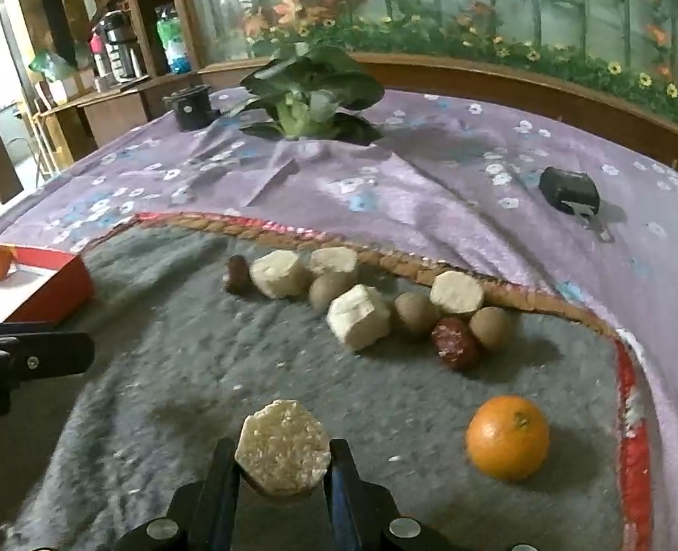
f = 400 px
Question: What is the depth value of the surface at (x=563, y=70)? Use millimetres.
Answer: 979 mm.

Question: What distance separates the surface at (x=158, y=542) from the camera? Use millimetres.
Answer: 58 mm.

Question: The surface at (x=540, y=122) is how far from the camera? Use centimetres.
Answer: 50.8 cm.

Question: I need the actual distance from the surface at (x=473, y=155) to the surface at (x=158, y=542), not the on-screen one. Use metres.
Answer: 0.426 m.

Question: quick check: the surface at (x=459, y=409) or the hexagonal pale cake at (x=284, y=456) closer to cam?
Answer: The hexagonal pale cake at (x=284, y=456).

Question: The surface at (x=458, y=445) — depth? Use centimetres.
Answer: 15.1 cm.

